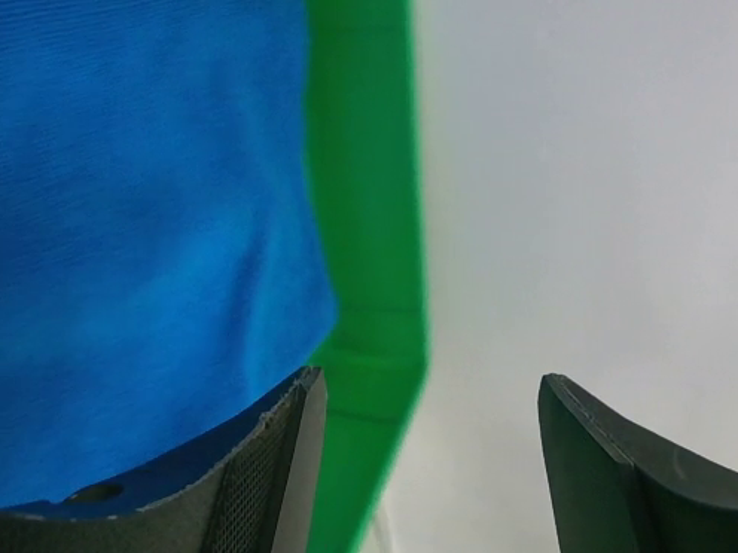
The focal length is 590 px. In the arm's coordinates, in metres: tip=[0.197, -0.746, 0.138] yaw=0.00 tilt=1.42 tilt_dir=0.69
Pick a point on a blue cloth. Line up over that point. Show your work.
Blue cloth: pixel (148, 280)
Spot straight below the gripper: (120, 361)
Offset right in the image ≈ 0.012 m
Offset up in the image ≈ 0.022 m
Image right, in the arm's axes = (cos(yaw), sin(yaw)) = (cos(0.00), sin(0.00)) = (1.000, 0.000)
Image up, in the arm's axes = (-sin(yaw), cos(yaw)) = (0.000, 1.000)
Move = offset right * image right + offset up * image up = 0.012 * (1.000, 0.000) + 0.022 * (0.000, 1.000) = (0.012, 0.022) m
Goal = tip + move = (0.197, -0.746) + (0.012, 0.022) = (0.209, -0.724) m
Length of the move = sqrt(0.012^2 + 0.022^2) = 0.025 m
Lined up before moving (within 0.02 m)? 0.025 >= 0.02, so no
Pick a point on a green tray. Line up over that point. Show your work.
Green tray: pixel (362, 146)
Spot straight below the gripper: (120, 361)
Offset right in the image ≈ 0.119 m
Offset up in the image ≈ 0.068 m
Image right, in the arm's axes = (cos(yaw), sin(yaw)) = (cos(0.00), sin(0.00)) = (1.000, 0.000)
Image up, in the arm's axes = (-sin(yaw), cos(yaw)) = (0.000, 1.000)
Move = offset right * image right + offset up * image up = 0.119 * (1.000, 0.000) + 0.068 * (0.000, 1.000) = (0.119, 0.068) m
Goal = tip + move = (0.197, -0.746) + (0.119, 0.068) = (0.316, -0.678) m
Length of the move = sqrt(0.119^2 + 0.068^2) = 0.137 m
Lined up before moving (within 0.02 m)? 0.137 >= 0.02, so no
